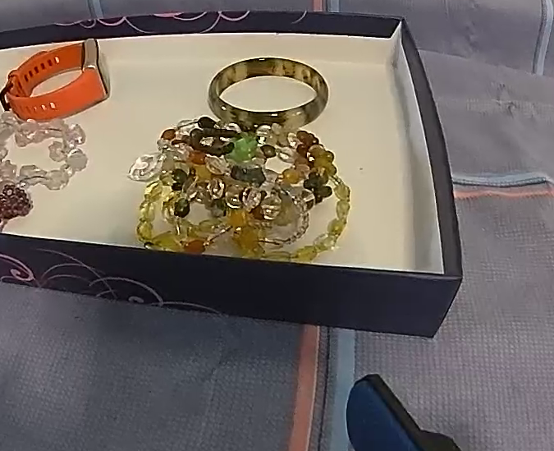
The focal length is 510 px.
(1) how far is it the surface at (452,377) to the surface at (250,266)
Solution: Roughly 75 millimeters in a straight line.
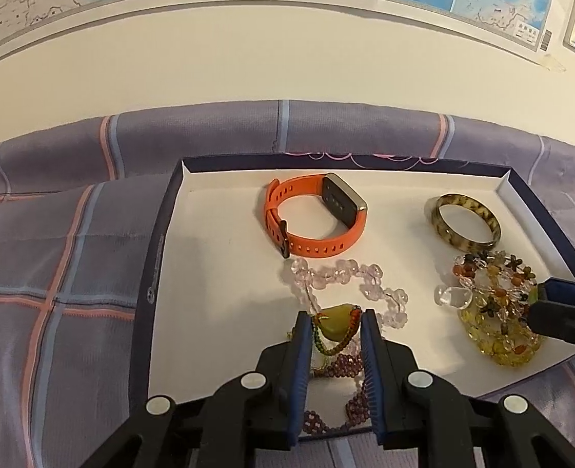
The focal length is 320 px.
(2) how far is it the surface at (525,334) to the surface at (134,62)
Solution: Roughly 371 millimeters in a straight line.
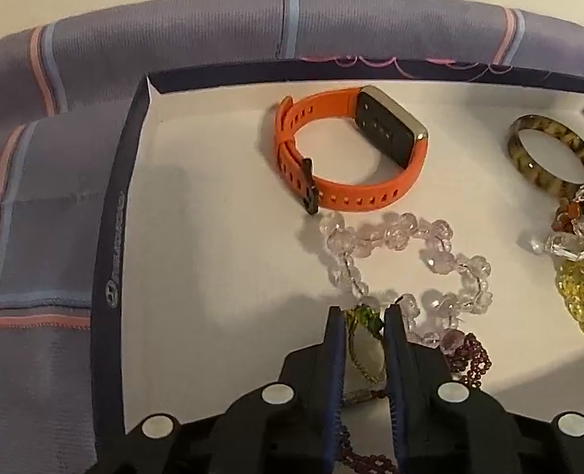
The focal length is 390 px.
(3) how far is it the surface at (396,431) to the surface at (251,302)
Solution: Roughly 78 millimeters in a straight line.
